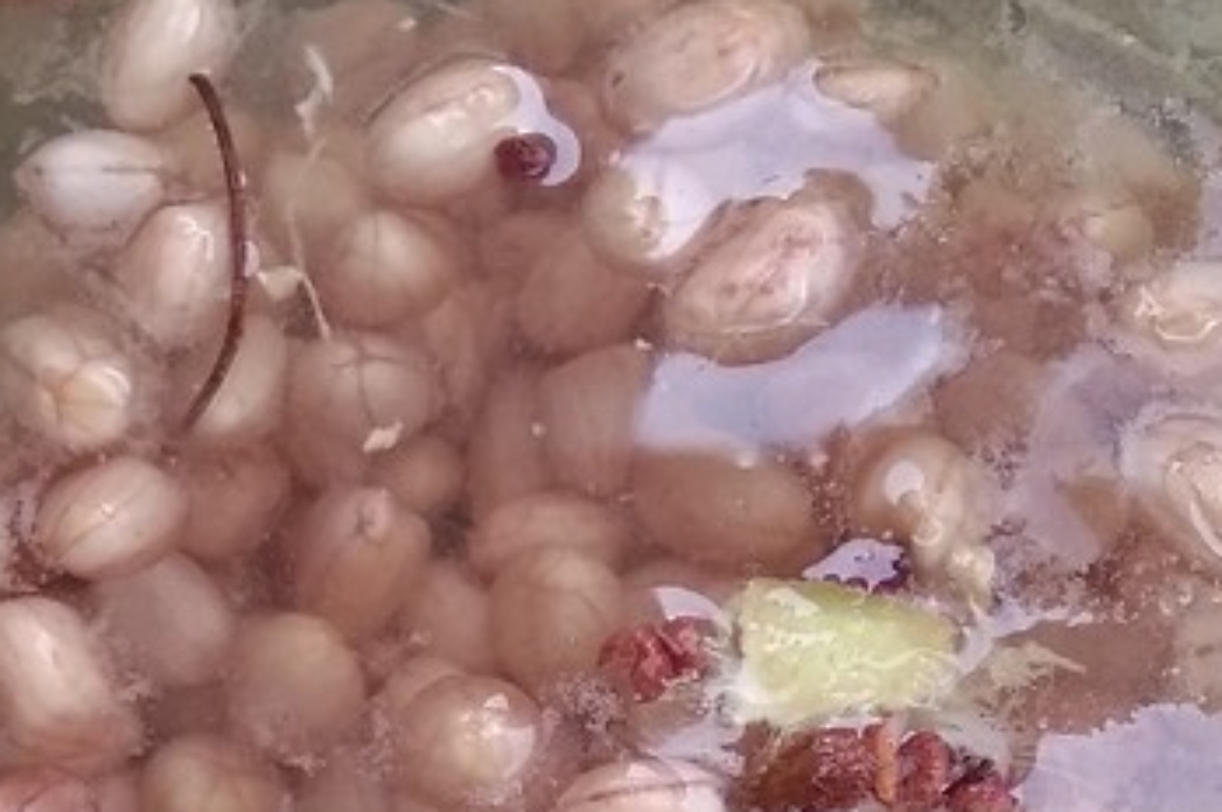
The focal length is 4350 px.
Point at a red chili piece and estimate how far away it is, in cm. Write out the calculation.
Position in the image: (873, 775)
Opposite edges: (744, 764), (1010, 785)
Apparent size = sqrt((1010 - 744)^2 + (785 - 764)^2) = 267 px
True size: about 2.2 cm
Distance = focal length * true size / apparent size = 4350 * 2.2 / 267 = 35.8 cm
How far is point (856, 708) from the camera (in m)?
0.365
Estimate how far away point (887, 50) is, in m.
0.406
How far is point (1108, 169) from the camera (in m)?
0.396
